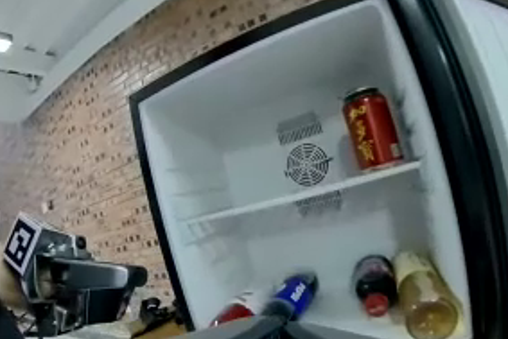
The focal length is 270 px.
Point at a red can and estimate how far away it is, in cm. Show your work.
Location: (365, 106)
Opposite edges: (351, 134), (394, 121)
Span in the image = √((394 − 351)² + (134 − 121)²) = 45 px
True span ≈ 7.1 cm
Depth = focal length × true span / span in the image = 270 × 7.1 / 45 = 42.6 cm
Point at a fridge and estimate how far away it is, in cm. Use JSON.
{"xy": [257, 187], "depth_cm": 63.3}
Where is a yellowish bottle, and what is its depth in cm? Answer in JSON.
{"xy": [428, 307], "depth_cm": 31.2}
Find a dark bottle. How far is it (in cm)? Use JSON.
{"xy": [372, 278], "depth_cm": 43.7}
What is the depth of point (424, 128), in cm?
31.5
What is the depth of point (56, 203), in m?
2.357
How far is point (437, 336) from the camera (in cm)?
31.0
